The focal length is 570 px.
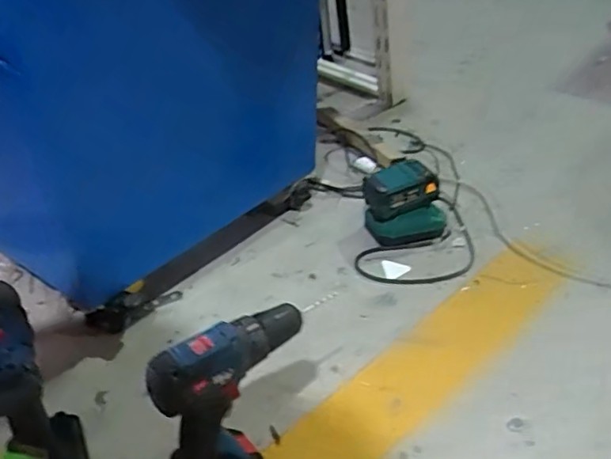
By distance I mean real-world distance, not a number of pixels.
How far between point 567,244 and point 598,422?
1.324 ft

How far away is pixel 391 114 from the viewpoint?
57.63 inches

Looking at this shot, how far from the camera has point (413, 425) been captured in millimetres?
694

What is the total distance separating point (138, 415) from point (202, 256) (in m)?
0.325

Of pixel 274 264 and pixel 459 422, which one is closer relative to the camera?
pixel 459 422

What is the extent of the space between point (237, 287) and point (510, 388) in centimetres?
42.7

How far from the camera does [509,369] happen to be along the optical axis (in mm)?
768

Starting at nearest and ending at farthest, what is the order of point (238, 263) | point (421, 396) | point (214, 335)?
point (214, 335), point (421, 396), point (238, 263)

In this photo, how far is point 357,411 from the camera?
2.334ft

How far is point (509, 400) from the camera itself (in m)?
0.723

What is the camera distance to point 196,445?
0.573 m

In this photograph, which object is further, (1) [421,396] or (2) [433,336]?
(2) [433,336]

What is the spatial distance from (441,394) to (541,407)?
12.4 centimetres

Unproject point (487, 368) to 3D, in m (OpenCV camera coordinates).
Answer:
(0.245, 0.187, 0.769)

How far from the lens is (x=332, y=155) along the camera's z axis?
1350mm

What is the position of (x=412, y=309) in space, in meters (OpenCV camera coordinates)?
(0.161, 0.120, 0.859)

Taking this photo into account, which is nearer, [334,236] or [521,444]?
[521,444]

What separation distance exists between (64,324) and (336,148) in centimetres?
74.6

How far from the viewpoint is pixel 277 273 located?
0.926 metres

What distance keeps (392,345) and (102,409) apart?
385 mm

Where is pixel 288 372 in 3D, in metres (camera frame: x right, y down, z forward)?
(-0.022, 0.188, 0.754)

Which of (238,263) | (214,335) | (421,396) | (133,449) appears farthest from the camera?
(238,263)

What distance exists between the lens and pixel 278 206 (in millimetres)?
1029
